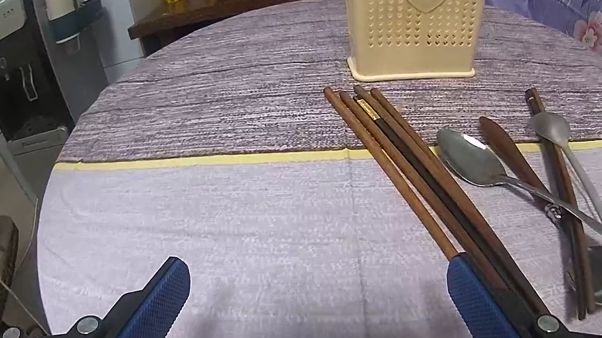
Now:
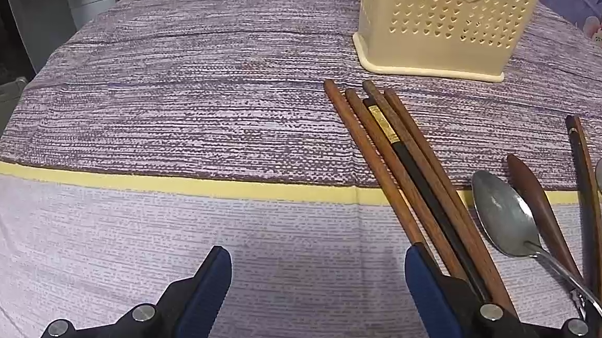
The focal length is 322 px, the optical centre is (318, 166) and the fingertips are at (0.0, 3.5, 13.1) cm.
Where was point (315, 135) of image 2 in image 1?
[318, 122]
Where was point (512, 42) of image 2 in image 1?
[473, 40]
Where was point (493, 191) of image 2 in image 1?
[460, 144]
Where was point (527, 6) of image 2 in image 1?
[476, 7]
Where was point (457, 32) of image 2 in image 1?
[423, 39]
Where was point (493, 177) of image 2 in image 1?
[459, 135]
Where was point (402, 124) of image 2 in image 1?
[382, 108]
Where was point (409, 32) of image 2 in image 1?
[384, 45]
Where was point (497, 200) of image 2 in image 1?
[464, 149]
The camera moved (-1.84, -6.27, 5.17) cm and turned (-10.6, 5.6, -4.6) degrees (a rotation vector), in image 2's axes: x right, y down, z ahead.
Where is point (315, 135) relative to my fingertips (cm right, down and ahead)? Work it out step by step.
Match in image 1: (318, 122)
Lens distortion: small
Without the rotation = (318, 122) rotated by (10.6, -5.6, 4.6) degrees = (292, 58)
Disparity in y = 58 - 135 = -77 px
Pixels from centre = 58 - 166 = -108 px
Depth = (focal length * move down - pixels from centre * move ahead) / disparity = (322 * (-6.27) - (-108) * 5.17) / (-77) = (-2018.94 - (-558.36)) / (-77) = -1460.58 / (-77) = 19.0 cm
Right of the camera = (x - centre x) * depth / focal length = (315 - 318) * 19.0 / 322 = -0.2 cm
Down from the camera = (y - centre y) * depth / focal length = (135 - 166) * 19.0 / 322 = -1.8 cm
From the fingertips = (right, down, depth) - fingertips = (-0.2, -1.8, 19.0) - (0.0, 3.5, 13.1) = (-0.2, -5.3, 5.9) cm
Is that point where the fingertips would close? no
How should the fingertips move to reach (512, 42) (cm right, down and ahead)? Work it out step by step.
Match in image 1: (473, 40)
Lens distortion: too large to triangulate
Depth by eye ≈ 20.9 cm
Right of the camera ≈ 15.5 cm
Down from the camera ≈ -10.0 cm
From the fingertips = (right, down, depth) - fingertips = (15.5, -10.0, 20.9) - (0.0, 3.5, 13.1) = (15.5, -13.5, 7.8) cm
Is that point where the fingertips would close? no
